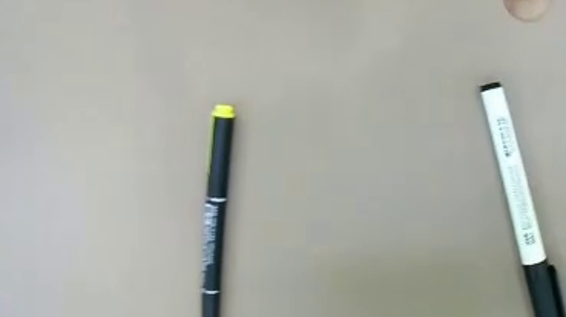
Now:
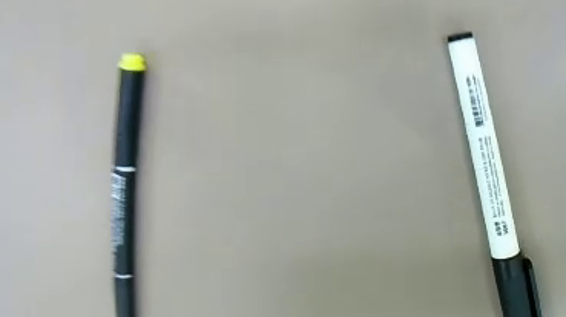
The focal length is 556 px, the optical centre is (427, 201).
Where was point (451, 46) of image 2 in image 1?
[484, 94]
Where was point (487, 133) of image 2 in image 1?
[515, 162]
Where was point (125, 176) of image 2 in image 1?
[217, 206]
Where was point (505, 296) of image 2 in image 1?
[535, 295]
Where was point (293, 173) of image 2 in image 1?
[359, 200]
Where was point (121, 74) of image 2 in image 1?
[215, 121]
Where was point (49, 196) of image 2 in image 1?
[144, 225]
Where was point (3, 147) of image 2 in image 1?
[101, 183]
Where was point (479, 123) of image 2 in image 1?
[508, 154]
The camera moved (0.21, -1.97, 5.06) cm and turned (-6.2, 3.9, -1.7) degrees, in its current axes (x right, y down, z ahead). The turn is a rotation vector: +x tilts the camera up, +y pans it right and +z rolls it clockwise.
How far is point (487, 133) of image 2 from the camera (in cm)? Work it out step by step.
In image 1: (515, 162)
Lens distortion: small
Without the rotation = (515, 162) rotated by (6.2, -3.9, 1.7) degrees = (479, 104)
Shift in y = 104 − 133 = -29 px
Pixels from centre = 104 − 201 = -97 px
Depth = (focal length × move down − pixels from centre × move ahead) / shift = (556 × (-1.97) − (-97) × 5.06) / (-29) = (-1095.32 − (-490.82)) / (-29) = -604.5 / (-29) = 20.8 cm
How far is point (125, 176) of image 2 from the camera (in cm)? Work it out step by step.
In image 1: (217, 206)
Lens distortion: too large to triangulate
Estimated depth ≈ 21.3 cm
